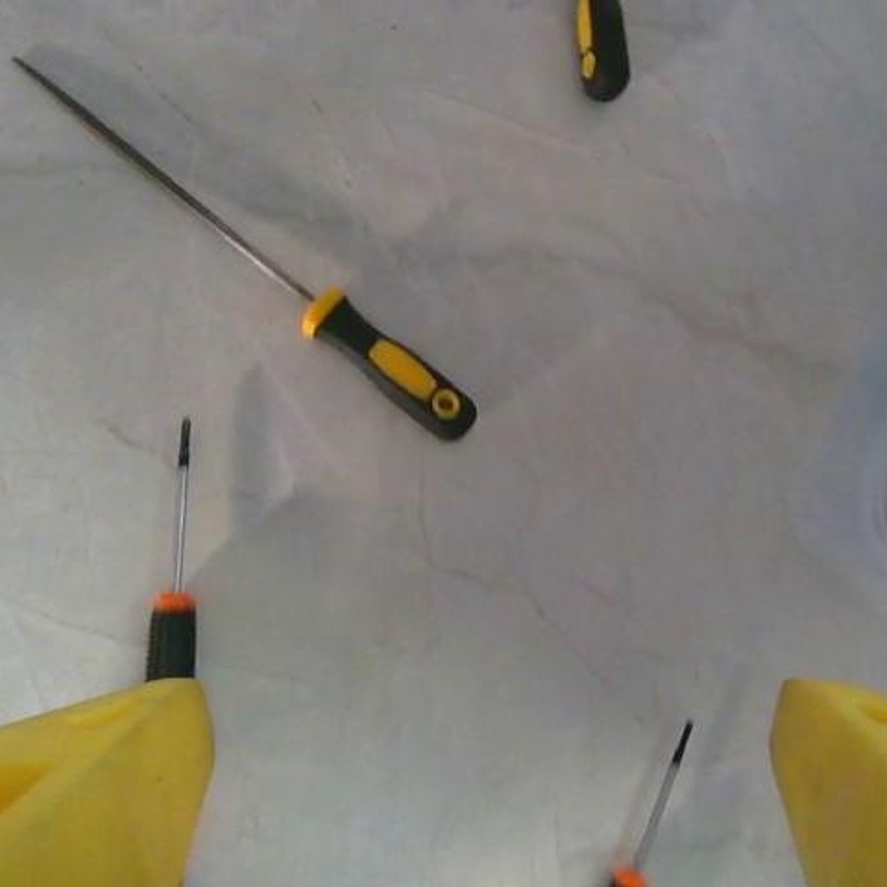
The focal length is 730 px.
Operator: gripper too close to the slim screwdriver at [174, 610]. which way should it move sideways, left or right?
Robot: Right.
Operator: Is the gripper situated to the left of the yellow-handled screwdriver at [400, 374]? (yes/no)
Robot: No.
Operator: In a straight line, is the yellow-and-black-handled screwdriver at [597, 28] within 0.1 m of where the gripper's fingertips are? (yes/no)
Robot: No.
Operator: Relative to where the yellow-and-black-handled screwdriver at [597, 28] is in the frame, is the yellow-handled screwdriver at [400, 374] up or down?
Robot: Down.
